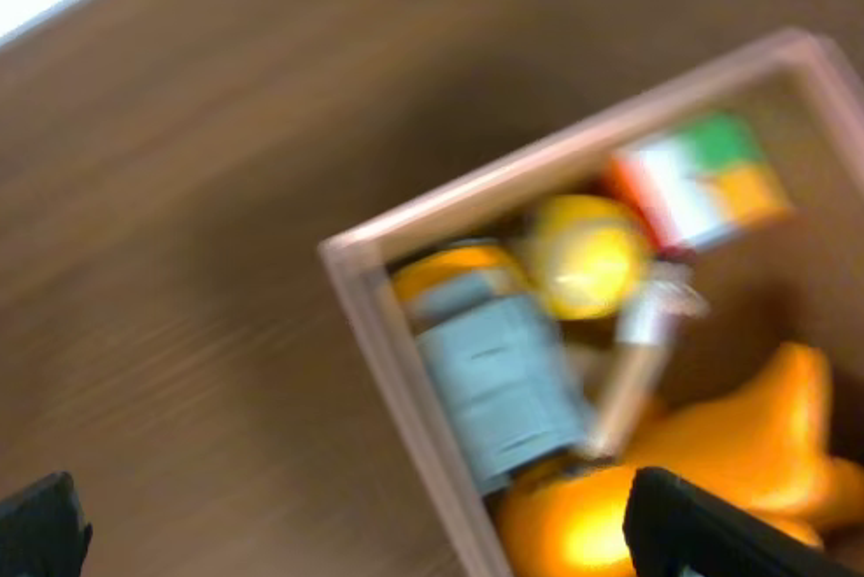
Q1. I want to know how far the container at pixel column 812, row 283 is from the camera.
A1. about 24.4 cm

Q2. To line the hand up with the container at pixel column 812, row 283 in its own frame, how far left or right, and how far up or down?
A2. 19.5 cm to the right, 2.9 cm down

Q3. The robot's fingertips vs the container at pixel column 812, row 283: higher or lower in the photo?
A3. lower

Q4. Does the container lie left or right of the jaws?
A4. right

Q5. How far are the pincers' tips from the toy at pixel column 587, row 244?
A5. about 18.4 cm

